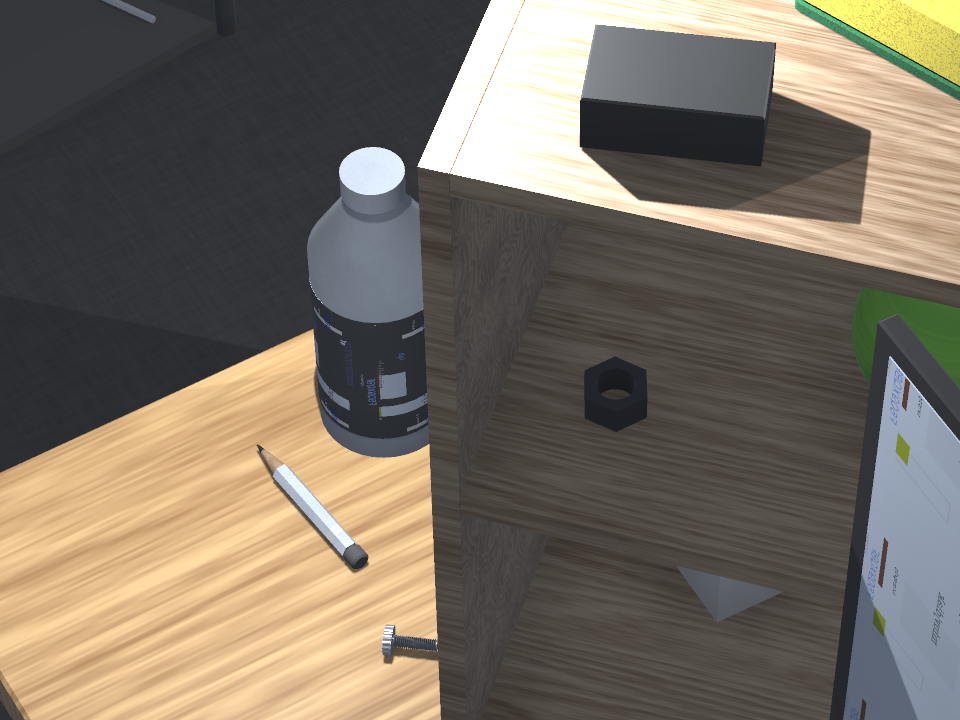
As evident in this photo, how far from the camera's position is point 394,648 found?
1529mm

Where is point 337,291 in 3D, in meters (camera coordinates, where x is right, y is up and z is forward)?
(-0.066, 0.032, 1.515)

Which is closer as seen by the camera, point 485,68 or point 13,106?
point 485,68

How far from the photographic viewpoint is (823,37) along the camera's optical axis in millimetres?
1225

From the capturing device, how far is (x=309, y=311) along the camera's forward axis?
2647 millimetres

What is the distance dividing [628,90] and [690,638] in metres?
0.413

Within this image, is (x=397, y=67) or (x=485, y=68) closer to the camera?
(x=485, y=68)

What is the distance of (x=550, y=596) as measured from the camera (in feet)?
5.026

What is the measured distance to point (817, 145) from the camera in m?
1.189

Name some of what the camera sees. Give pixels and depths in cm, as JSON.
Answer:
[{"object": "bolt", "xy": [405, 642], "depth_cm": 152.0}, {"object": "nut", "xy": [619, 380], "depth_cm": 136.0}]

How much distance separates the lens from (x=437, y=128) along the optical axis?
3.927ft

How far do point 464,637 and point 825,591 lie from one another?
0.180 meters

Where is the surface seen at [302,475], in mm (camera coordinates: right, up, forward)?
(-87, -56, 1595)

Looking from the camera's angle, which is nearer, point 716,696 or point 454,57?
point 716,696

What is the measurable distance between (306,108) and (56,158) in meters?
0.216

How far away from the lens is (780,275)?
1404mm

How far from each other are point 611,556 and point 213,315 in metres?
1.141

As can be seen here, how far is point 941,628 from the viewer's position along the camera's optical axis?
3.698 feet
